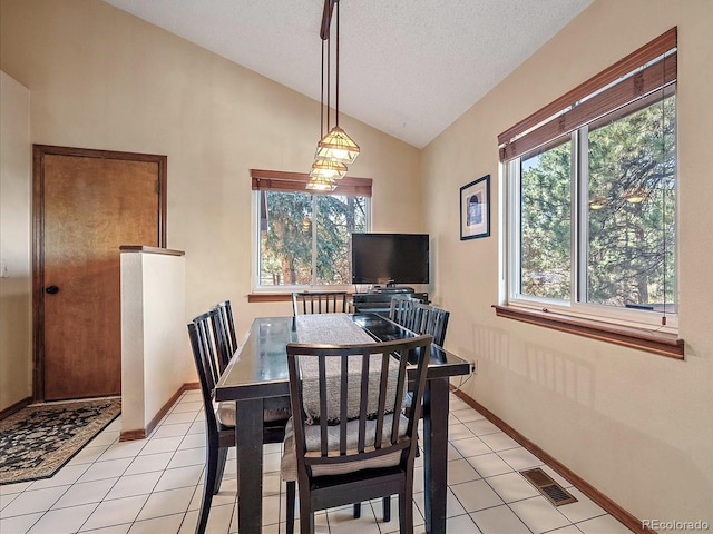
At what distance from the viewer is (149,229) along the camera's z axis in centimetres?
315

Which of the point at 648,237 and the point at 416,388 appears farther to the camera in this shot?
the point at 648,237

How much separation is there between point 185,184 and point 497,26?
2.88 metres

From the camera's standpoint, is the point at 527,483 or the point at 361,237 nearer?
the point at 527,483

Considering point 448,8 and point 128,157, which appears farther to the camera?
point 128,157

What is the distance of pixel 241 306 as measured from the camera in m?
3.39

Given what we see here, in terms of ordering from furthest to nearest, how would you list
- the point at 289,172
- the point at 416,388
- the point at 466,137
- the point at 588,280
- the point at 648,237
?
the point at 289,172 > the point at 466,137 > the point at 588,280 > the point at 648,237 > the point at 416,388

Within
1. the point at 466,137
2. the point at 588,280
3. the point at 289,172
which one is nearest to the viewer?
the point at 588,280

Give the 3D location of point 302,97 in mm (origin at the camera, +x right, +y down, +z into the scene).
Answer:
(-577, -1813, 3561)

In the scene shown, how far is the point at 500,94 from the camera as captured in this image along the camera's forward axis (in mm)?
2479

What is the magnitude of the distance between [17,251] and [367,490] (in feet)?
11.1

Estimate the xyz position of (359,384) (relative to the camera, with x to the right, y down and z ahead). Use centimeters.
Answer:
(1, 46, 130)

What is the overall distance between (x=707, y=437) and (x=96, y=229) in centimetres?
424

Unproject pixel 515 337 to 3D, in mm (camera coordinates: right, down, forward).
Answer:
(1118, 498, 2350)

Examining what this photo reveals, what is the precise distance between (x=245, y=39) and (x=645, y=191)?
10.5 feet

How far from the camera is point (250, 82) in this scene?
3.42 meters

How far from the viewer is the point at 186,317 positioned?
3.29 meters

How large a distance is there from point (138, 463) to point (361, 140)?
11.2 ft

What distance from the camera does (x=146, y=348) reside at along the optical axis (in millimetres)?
2410

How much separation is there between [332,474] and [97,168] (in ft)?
11.1

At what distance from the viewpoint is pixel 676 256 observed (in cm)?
145

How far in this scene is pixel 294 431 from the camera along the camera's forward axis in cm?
114

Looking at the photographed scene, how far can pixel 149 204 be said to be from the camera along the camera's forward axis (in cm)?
316
